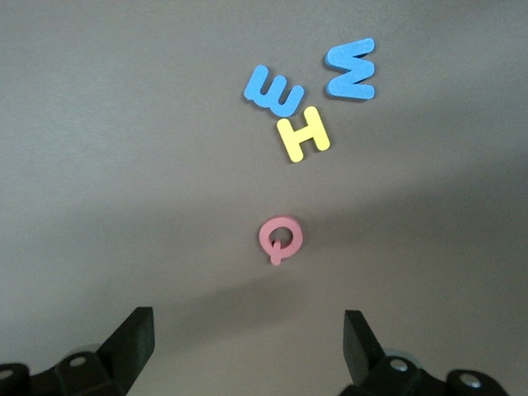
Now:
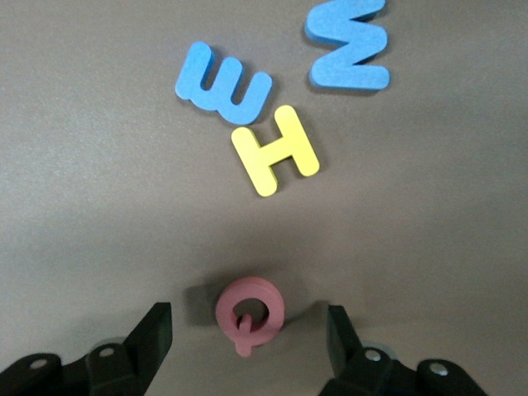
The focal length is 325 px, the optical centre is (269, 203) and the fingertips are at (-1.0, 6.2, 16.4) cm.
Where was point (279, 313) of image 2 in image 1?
[300, 237]
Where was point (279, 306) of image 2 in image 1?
[300, 233]
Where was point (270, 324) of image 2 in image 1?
[294, 244]
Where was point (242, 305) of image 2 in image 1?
[275, 231]
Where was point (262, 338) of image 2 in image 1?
[288, 252]
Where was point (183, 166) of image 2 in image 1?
[244, 141]
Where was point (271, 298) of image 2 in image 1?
[295, 228]
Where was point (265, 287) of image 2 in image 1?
[292, 220]
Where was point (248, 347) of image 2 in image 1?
[278, 258]
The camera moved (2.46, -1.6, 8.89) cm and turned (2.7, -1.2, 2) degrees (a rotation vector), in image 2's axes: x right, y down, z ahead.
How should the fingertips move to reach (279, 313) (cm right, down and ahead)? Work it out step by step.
Same point in image 1: (300, 237)
Lens distortion: small
Without the rotation = (300, 237) rotated by (-2.7, 1.2, -2) degrees = (309, 251)
Disparity in y = 251 - 313 = -62 px
Pixels from centre = 251 - 203 = 48 px
Depth = (focal length * move down - pixels from centre * move ahead) / disparity = (325 * (-1.6) - 48 * 8.89) / (-62) = (-520 - 426.72) / (-62) = -946.72 / (-62) = 15.3 cm
Right of the camera = (x - centre x) * depth / focal length = (279 - 269) * 15.3 / 325 = 0.5 cm
Down from the camera = (y - centre y) * depth / focal length = (313 - 203) * 15.3 / 325 = 5.2 cm
Offset = (right, down, depth) - fingertips = (0.5, 5.2, 15.3) - (-1.0, 6.2, 16.4) = (1.5, -1.0, -1.1) cm
Between the fingers? maybe
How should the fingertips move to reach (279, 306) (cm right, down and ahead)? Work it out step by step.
Same point in image 1: (300, 233)
Lens distortion: small
Without the rotation = (300, 233) rotated by (-2.7, 1.2, -2) degrees = (308, 247)
Disparity in y = 247 - 306 = -59 px
Pixels from centre = 247 - 203 = 44 px
Depth = (focal length * move down - pixels from centre * move ahead) / disparity = (325 * (-1.6) - 44 * 8.89) / (-59) = (-520 - 391.16) / (-59) = -911.16 / (-59) = 15.4 cm
Right of the camera = (x - centre x) * depth / focal length = (279 - 269) * 15.4 / 325 = 0.5 cm
Down from the camera = (y - centre y) * depth / focal length = (306 - 203) * 15.4 / 325 = 4.9 cm
Offset = (right, down, depth) - fingertips = (0.5, 4.9, 15.4) - (-1.0, 6.2, 16.4) = (1.5, -1.3, -1.0) cm
Between the fingers? maybe
